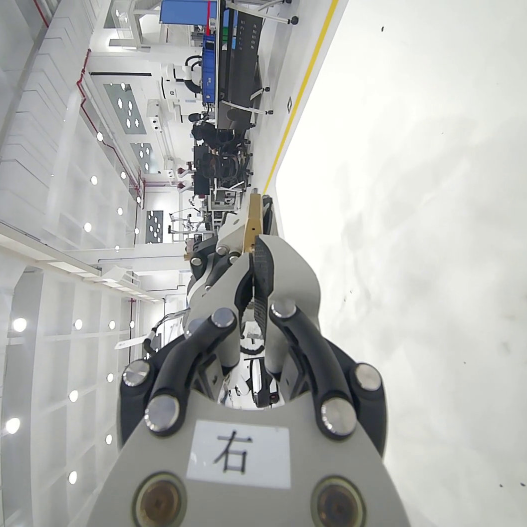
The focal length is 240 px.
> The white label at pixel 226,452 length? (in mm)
22 mm
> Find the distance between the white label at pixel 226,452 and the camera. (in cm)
5.0 cm
